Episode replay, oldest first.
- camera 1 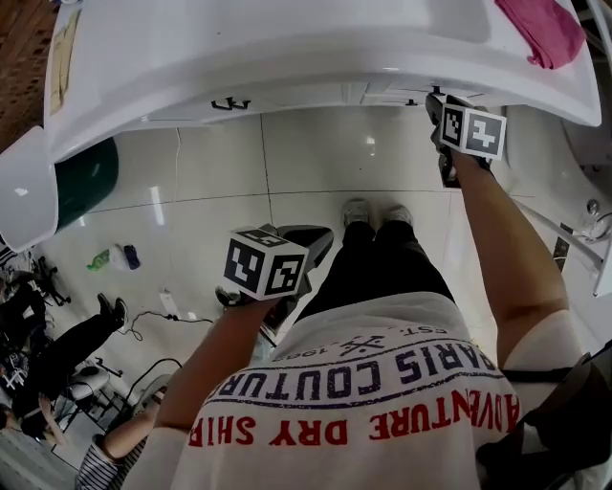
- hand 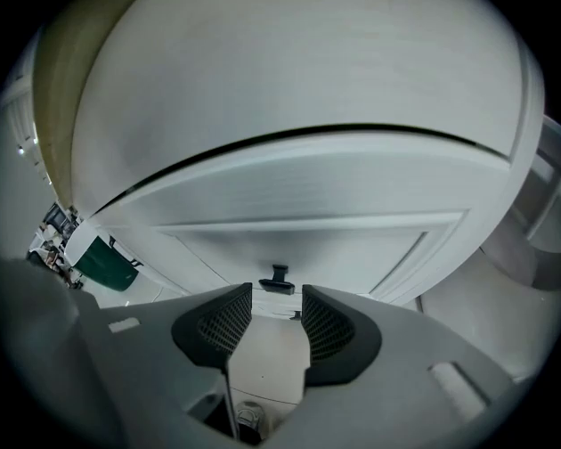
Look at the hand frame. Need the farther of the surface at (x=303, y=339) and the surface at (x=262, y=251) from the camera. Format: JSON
{"estimate": "surface at (x=303, y=339)"}

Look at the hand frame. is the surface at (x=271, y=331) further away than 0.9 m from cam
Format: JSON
{"estimate": false}

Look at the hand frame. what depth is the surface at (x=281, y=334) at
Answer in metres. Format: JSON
{"estimate_m": 0.452}

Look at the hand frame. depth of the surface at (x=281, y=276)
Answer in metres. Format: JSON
{"estimate_m": 0.121}

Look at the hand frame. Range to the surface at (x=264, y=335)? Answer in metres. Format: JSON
{"estimate_m": 0.459}

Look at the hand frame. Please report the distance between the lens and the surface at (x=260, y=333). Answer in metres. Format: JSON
{"estimate_m": 0.465}

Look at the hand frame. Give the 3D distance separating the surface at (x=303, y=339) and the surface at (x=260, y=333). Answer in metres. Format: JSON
{"estimate_m": 0.173}

